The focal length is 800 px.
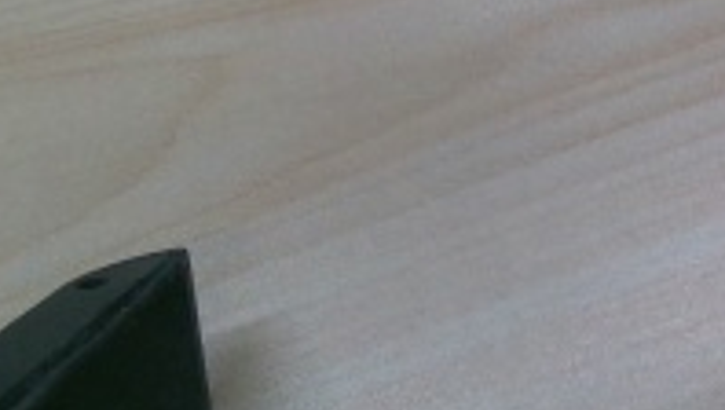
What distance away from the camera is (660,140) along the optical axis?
114 mm

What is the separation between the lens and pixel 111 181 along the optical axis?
12.5 cm

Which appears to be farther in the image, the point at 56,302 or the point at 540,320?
the point at 540,320

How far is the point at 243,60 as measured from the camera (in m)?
0.132

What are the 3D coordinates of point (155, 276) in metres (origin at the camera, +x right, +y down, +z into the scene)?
(-0.020, 0.007, 0.082)

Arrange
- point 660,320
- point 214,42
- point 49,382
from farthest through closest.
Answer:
1. point 214,42
2. point 660,320
3. point 49,382

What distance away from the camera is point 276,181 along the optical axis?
0.120 meters

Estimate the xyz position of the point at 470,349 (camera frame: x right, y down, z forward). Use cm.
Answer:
(1.4, 1.9, 10.4)

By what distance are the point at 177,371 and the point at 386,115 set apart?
54mm

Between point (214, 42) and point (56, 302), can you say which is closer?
point (56, 302)

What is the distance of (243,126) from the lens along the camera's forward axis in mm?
126

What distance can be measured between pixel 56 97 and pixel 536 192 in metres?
0.076

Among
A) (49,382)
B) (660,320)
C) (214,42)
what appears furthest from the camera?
(214,42)

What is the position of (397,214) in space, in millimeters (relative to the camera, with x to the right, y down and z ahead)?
(5, 1, 115)

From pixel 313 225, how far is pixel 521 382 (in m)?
0.037

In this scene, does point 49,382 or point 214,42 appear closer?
point 49,382

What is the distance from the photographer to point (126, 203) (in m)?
0.122

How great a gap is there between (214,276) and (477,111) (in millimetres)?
45

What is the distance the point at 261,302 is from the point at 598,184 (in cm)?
5.0

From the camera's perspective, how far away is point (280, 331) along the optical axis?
109 millimetres

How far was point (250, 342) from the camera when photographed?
109mm

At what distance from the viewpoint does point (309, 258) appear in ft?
0.374

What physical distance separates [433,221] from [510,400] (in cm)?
2.8
